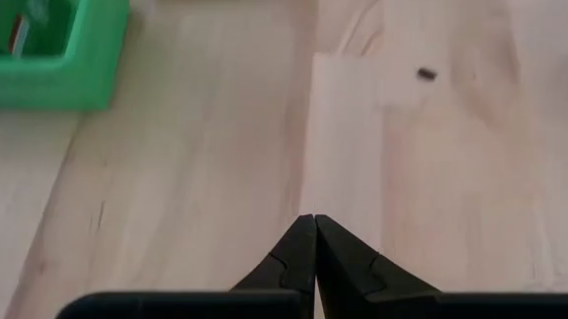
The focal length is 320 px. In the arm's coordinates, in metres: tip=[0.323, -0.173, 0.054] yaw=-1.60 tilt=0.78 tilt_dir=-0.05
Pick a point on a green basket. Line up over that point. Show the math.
Green basket: pixel (67, 82)
Spot straight below the gripper: (303, 263)
Error right in the image ≈ -0.116 m
Error up in the image ≈ 0.078 m
Image right, in the arm's axes = (cos(yaw), sin(yaw)) = (cos(-1.60), sin(-1.60)) = (-0.029, -1.000)
Image up, in the arm's axes = (-sin(yaw), cos(yaw)) = (1.000, -0.029)
Move = error right × image right + error up × image up = -0.116 × (-0.029, -1.000) + 0.078 × (1.000, -0.029) = (0.081, 0.114) m
Goal = tip + move = (0.323, -0.173) + (0.081, 0.114) = (0.404, -0.059) m
Length of the move = √(0.081² + 0.114²) = 0.140 m
Already lined up (within 0.02 m)? 0.140 ≥ 0.02, so no
